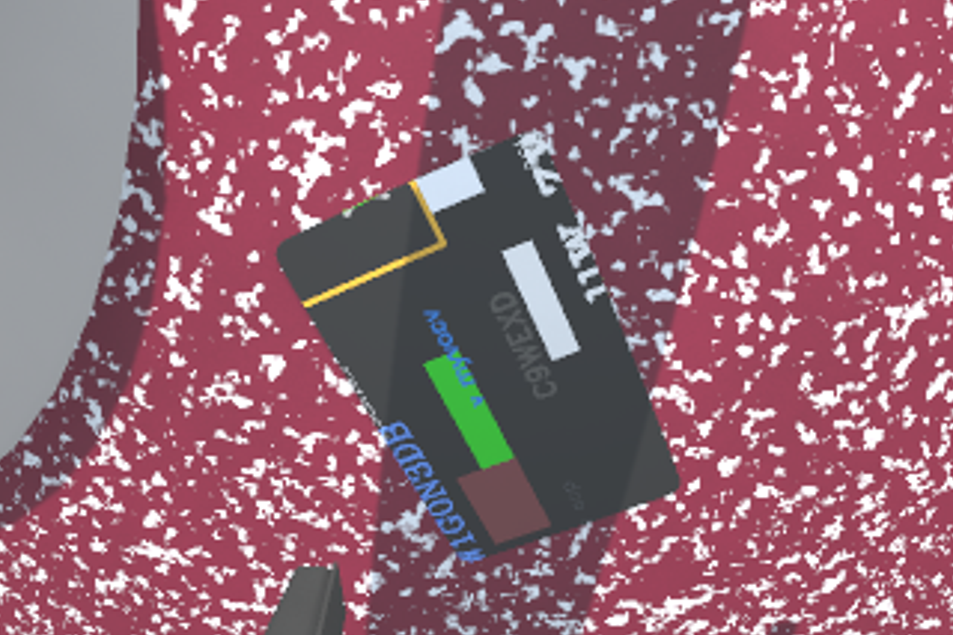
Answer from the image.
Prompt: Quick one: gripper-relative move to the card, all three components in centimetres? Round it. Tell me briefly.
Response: Should be 3cm left, 2cm up and 5cm forward.

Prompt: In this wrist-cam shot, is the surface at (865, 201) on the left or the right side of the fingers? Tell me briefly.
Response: From what I can see, right.

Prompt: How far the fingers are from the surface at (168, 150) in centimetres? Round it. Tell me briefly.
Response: roughly 12cm

